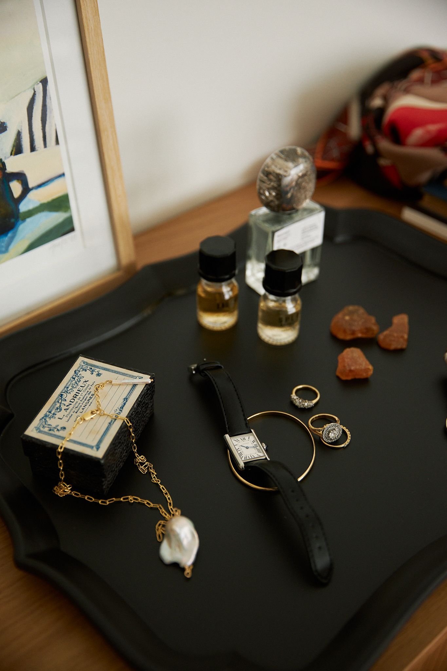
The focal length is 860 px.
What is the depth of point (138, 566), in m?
0.569
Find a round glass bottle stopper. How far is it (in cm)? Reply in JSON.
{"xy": [286, 180], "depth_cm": 71.9}
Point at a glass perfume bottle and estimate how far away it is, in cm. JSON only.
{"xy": [285, 215], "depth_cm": 75.2}
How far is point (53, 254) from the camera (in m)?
0.716
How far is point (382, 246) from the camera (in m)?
0.837
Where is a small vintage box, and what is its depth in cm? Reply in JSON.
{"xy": [94, 434], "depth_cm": 58.7}
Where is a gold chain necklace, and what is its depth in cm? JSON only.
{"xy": [171, 521], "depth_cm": 56.8}
